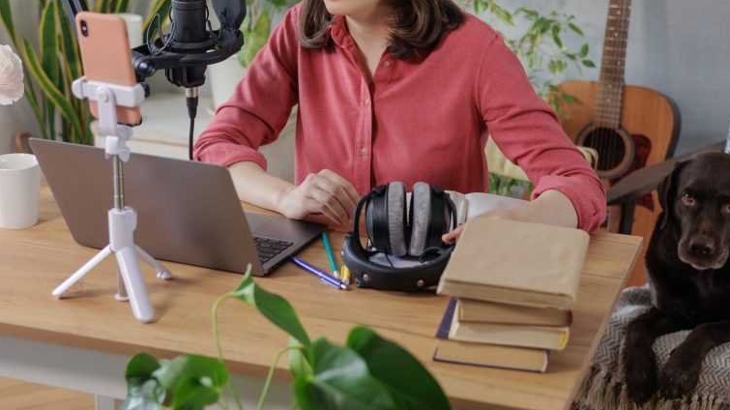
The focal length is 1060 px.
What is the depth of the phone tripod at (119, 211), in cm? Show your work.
Opposite edges: (83, 77), (61, 297)
True size: about 29.5 cm
Size in the image = sqrt((83 - 61)^2 + (297 - 77)^2) = 221 px
Depth = focal length * true size / size in the image = 1060 * 29.5 / 221 = 141.5 cm
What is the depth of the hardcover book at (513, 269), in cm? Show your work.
Opposite edges: (450, 257), (582, 274)
True size: about 16.4 cm
Size in the image = sqrt((582 - 450)^2 + (274 - 257)^2) = 133 px
Depth = focal length * true size / size in the image = 1060 * 16.4 / 133 = 130.7 cm
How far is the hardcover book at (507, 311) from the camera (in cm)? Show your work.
Opposite edges: (457, 310), (572, 317)
True size: about 14.0 cm
Size in the image = sqrt((572 - 457)^2 + (317 - 310)^2) = 115 px
Depth = focal length * true size / size in the image = 1060 * 14.0 / 115 = 129.0 cm
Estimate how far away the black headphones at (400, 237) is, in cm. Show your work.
Opposite edges: (342, 242), (454, 242)
True size: about 15.9 cm
Size in the image = 454 - 342 = 112 px
Depth = focal length * true size / size in the image = 1060 * 15.9 / 112 = 150.5 cm
